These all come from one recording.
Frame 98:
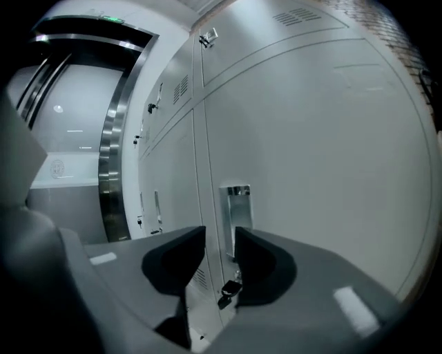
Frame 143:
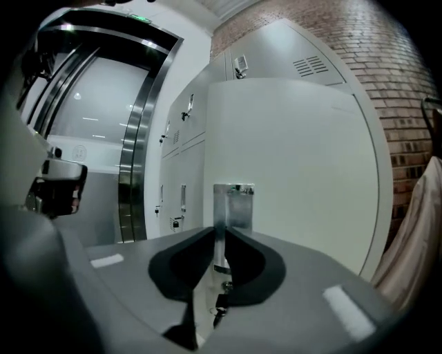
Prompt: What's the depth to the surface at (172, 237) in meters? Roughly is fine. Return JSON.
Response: {"answer_m": 0.07}

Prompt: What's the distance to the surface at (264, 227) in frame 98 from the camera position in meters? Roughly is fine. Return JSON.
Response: {"answer_m": 0.12}

